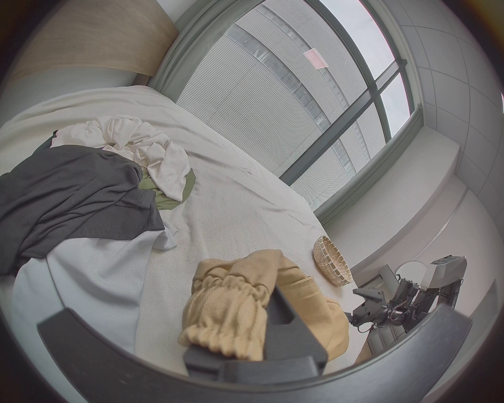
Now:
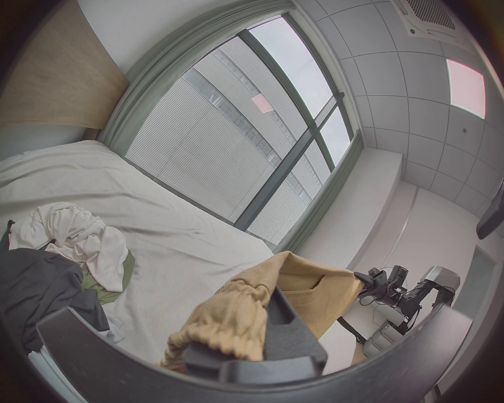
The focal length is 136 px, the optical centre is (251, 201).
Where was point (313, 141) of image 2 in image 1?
[371, 105]
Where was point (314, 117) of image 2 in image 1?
[375, 78]
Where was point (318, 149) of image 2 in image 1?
[375, 114]
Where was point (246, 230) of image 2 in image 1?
[289, 186]
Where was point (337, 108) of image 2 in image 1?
[399, 74]
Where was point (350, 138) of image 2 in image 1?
[411, 111]
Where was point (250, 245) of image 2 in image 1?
[294, 199]
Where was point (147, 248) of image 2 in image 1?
[207, 172]
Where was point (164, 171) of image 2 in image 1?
[216, 116]
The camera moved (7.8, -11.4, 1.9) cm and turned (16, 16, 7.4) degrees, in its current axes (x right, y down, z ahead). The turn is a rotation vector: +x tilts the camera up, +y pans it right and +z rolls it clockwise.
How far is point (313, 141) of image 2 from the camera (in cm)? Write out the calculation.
Match in image 1: (371, 105)
Lens distortion: too large to triangulate
Depth by eye ≈ 161.2 cm
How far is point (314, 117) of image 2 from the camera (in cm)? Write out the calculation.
Match in image 1: (375, 78)
Lens distortion: too large to triangulate
Depth by eye ≈ 157.2 cm
